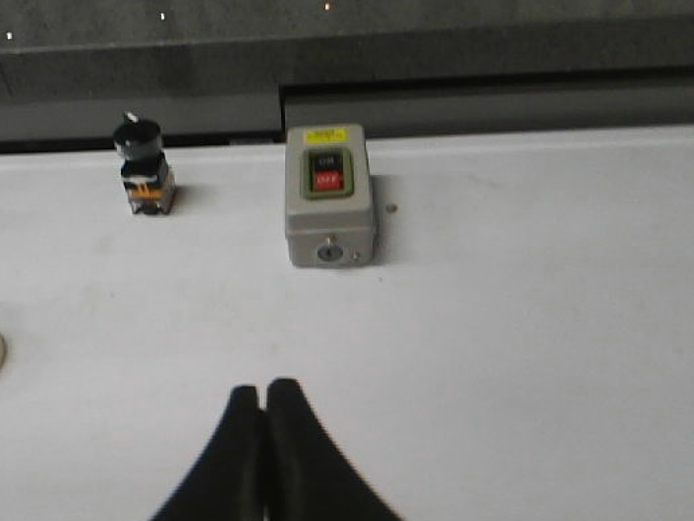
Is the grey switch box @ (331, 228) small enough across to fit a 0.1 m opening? yes
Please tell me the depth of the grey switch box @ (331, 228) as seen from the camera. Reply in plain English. 0.438 m.
